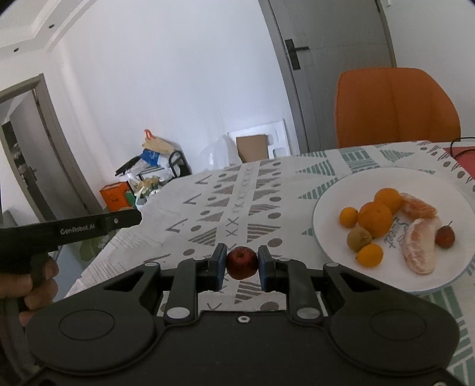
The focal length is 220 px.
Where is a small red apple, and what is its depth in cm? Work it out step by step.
Pixel: (241, 260)
Opposite edges: (242, 246), (242, 279)
Apparent size = 279 - 246 = 33 px
Actual size ≈ 1.9 cm
Depth = focal length × actual size / apparent size = 220 × 1.9 / 33 = 12.7 cm
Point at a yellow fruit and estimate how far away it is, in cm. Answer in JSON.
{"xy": [370, 256], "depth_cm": 18.9}
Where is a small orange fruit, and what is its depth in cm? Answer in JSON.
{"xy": [348, 216], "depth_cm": 24.7}
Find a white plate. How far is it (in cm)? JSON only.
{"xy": [356, 189], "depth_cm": 27.7}
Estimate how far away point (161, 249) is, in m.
0.336
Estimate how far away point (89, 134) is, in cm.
207.1
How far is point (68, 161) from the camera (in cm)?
205.3
